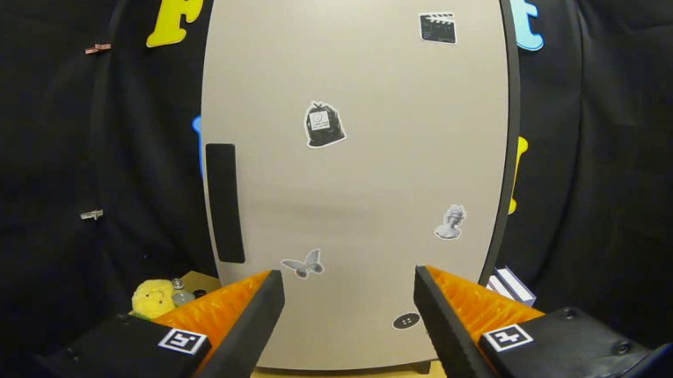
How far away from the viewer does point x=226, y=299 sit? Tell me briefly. Looks like 12.1 cm.
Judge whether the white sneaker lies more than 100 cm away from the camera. I can't see the white sneaker here.
